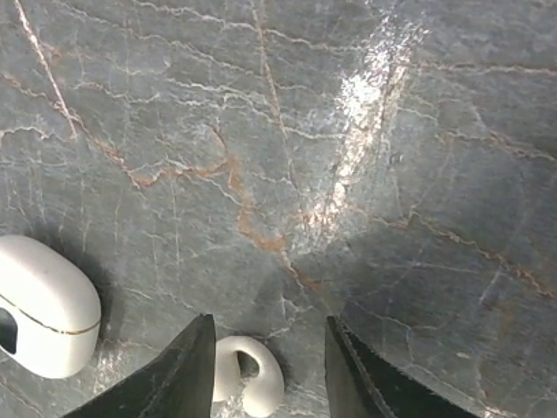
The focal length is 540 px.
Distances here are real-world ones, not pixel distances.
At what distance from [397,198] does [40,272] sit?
122 millimetres

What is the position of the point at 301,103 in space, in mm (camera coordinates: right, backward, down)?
(6, -142, -27)

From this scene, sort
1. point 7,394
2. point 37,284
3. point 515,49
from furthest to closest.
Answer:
point 7,394 → point 37,284 → point 515,49

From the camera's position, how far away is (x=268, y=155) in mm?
149

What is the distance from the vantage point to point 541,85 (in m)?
0.115

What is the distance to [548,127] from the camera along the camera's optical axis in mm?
116

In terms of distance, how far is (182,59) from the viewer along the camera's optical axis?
15.6cm

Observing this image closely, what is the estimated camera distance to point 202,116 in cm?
15.7

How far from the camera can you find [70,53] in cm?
17.6

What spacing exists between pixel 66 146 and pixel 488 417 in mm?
157

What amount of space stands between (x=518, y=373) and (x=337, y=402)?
4.9 centimetres

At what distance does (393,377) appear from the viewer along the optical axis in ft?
0.317

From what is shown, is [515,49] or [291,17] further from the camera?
[291,17]

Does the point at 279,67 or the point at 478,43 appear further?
the point at 279,67

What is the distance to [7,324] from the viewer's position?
0.184 metres

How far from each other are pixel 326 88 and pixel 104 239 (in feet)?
0.318

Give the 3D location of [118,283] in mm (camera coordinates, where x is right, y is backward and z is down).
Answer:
(-57, -187, 27)

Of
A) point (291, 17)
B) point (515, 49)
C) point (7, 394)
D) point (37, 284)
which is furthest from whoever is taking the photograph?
point (7, 394)

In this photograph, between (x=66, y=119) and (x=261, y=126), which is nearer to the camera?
(x=261, y=126)

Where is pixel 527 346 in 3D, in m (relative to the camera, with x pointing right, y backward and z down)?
(0.060, -0.126, 0.033)

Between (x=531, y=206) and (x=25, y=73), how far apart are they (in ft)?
0.545

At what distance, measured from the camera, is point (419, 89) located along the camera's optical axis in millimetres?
127
